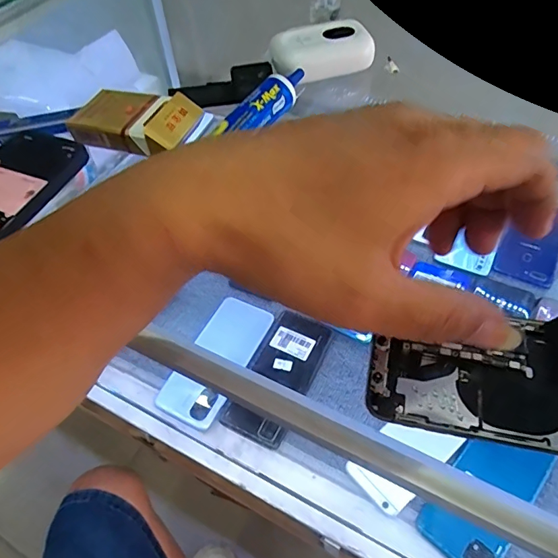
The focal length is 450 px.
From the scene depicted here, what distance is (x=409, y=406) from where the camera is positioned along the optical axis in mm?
223

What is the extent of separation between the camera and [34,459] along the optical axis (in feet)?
3.36

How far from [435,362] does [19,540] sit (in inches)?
46.68

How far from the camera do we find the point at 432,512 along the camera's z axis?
16.85 inches

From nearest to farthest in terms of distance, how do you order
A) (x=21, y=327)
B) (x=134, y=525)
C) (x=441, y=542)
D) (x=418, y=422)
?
(x=21, y=327), (x=418, y=422), (x=441, y=542), (x=134, y=525)

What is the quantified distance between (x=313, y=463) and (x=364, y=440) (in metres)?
0.27

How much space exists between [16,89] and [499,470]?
98.9 centimetres

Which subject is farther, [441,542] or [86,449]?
[86,449]

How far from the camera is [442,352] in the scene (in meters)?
0.24

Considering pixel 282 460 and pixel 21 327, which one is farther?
pixel 282 460

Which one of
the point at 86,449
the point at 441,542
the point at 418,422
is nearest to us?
the point at 418,422

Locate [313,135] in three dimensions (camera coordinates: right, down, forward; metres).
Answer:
(0.012, -0.052, 0.162)

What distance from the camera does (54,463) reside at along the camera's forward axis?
3.445 feet

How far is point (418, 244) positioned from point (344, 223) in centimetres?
51.8

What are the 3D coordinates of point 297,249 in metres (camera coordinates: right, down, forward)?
(0.006, -0.010, 0.153)

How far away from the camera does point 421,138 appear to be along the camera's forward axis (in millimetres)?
151

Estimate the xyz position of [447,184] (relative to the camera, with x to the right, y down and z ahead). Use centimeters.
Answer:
(5.7, -3.2, 15.1)

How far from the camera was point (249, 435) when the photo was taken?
492 millimetres

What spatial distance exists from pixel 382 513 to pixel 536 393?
0.908 ft

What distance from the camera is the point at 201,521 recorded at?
1069 millimetres

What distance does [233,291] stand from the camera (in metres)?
0.61

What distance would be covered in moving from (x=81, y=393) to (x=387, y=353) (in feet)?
0.53

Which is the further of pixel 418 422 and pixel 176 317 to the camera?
pixel 176 317
